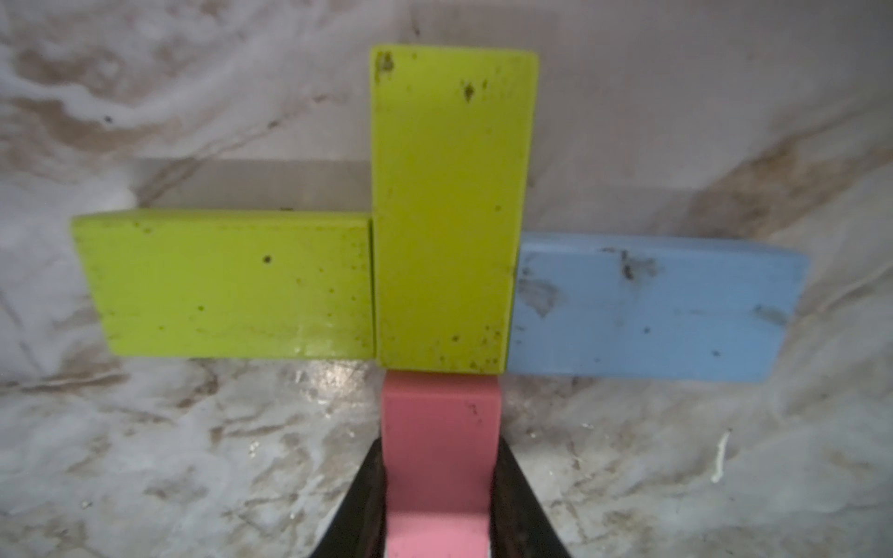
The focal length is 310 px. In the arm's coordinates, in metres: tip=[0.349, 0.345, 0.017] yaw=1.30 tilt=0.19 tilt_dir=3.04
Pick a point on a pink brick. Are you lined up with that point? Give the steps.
Pink brick: pixel (440, 415)
Where the gripper would land: (442, 455)
Gap right in the image ≈ 0.000 m
Gap up in the image ≈ 0.026 m
Image right, in the arm's axes = (cos(yaw), sin(yaw)) = (cos(1.30), sin(1.30)) = (0.267, 0.964)
Image up, in the arm's axes = (-sin(yaw), cos(yaw)) = (-0.964, 0.267)
Move = gap right · image right + gap up · image up = 0.000 · (0.267, 0.964) + 0.026 · (-0.964, 0.267) = (-0.025, 0.007) m
Target = tip + move = (0.349, 0.345) + (-0.025, 0.007) = (0.324, 0.352) m
Distance to move = √((-0.025)² + 0.007²) = 0.026 m
Lined up (within 0.02 m)? 0.026 ≥ 0.02, so no
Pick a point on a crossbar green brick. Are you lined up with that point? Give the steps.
Crossbar green brick: pixel (226, 284)
Where the gripper would land: (442, 455)
Gap right in the image ≈ -0.045 m
Gap up in the image ≈ 0.055 m
Image right, in the arm's axes = (cos(yaw), sin(yaw)) = (cos(1.30), sin(1.30)) = (0.267, 0.964)
Image up, in the arm's axes = (-sin(yaw), cos(yaw)) = (-0.964, 0.267)
Move = gap right · image right + gap up · image up = -0.045 · (0.267, 0.964) + 0.055 · (-0.964, 0.267) = (-0.065, -0.029) m
Target = tip + move = (0.349, 0.345) + (-0.065, -0.029) = (0.284, 0.316) m
Distance to move = √((-0.065)² + (-0.029)²) = 0.071 m
Lined up (within 0.02 m)? 0.071 ≥ 0.02, so no
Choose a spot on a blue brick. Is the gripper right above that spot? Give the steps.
Blue brick: pixel (653, 308)
Where the gripper would land: (442, 455)
Gap right in the image ≈ 0.045 m
Gap up in the image ≈ 0.051 m
Image right, in the arm's axes = (cos(yaw), sin(yaw)) = (cos(1.30), sin(1.30)) = (0.267, 0.964)
Image up, in the arm's axes = (-sin(yaw), cos(yaw)) = (-0.964, 0.267)
Move = gap right · image right + gap up · image up = 0.045 · (0.267, 0.964) + 0.051 · (-0.964, 0.267) = (-0.037, 0.057) m
Target = tip + move = (0.349, 0.345) + (-0.037, 0.057) = (0.312, 0.402) m
Distance to move = √((-0.037)² + 0.057²) = 0.068 m
Lined up (within 0.02 m)? 0.068 ≥ 0.02, so no
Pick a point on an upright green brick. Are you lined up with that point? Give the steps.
Upright green brick: pixel (452, 207)
Where the gripper would land: (442, 455)
Gap right in the image ≈ 0.002 m
Gap up in the image ≈ 0.070 m
Image right, in the arm's axes = (cos(yaw), sin(yaw)) = (cos(1.30), sin(1.30)) = (0.267, 0.964)
Image up, in the arm's axes = (-sin(yaw), cos(yaw)) = (-0.964, 0.267)
Move = gap right · image right + gap up · image up = 0.002 · (0.267, 0.964) + 0.070 · (-0.964, 0.267) = (-0.067, 0.021) m
Target = tip + move = (0.349, 0.345) + (-0.067, 0.021) = (0.282, 0.366) m
Distance to move = √((-0.067)² + 0.021²) = 0.070 m
Lined up (within 0.02 m)? 0.070 ≥ 0.02, so no
